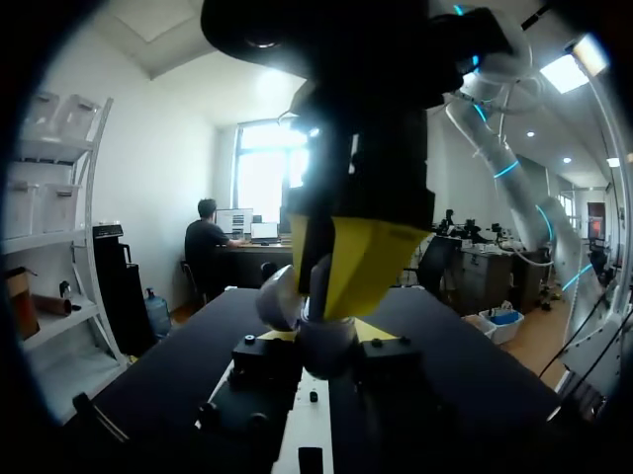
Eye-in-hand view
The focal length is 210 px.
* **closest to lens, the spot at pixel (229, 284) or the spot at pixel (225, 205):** spot at pixel (229, 284)
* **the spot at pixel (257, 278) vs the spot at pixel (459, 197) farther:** spot at pixel (459, 197)
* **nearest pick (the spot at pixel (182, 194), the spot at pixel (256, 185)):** spot at pixel (182, 194)
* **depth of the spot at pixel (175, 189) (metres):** 1.93
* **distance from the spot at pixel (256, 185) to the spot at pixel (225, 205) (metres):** 0.59
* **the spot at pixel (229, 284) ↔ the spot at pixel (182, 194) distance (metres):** 1.28
